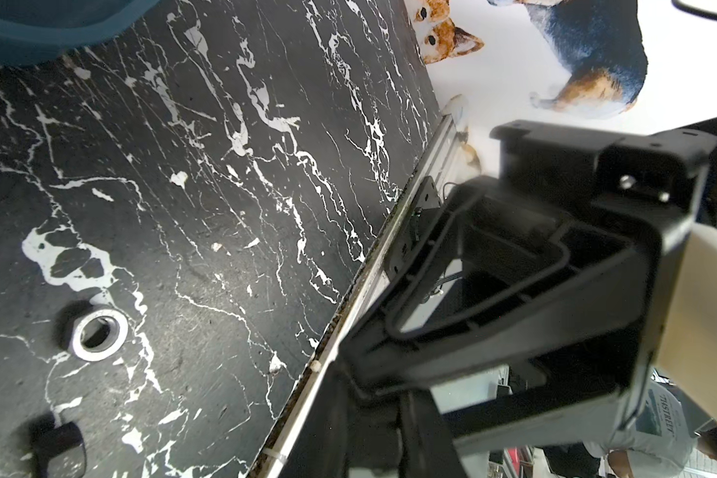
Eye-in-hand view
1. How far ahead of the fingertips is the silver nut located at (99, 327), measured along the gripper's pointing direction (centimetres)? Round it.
Approx. 6 centimetres
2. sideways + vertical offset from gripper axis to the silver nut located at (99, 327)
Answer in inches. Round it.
Left 6 inches / down 2 inches
